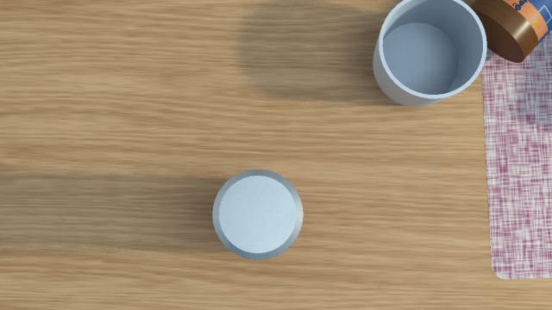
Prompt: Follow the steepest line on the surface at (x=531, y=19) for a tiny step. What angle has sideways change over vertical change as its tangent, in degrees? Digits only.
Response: 67

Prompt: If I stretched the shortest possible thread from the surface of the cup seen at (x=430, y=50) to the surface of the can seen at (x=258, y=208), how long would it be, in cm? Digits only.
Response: 10.0

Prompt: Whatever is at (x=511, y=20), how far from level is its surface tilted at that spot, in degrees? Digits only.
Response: 2

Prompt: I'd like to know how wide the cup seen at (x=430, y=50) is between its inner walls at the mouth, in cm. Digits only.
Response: 6.7

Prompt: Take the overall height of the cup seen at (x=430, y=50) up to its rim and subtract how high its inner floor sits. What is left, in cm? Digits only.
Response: 6.2

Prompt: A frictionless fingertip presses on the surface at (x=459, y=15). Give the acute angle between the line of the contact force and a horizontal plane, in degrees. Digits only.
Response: 3

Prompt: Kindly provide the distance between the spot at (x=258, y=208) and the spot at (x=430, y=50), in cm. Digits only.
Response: 21.7

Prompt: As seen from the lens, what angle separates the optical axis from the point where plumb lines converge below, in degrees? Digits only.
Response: 5

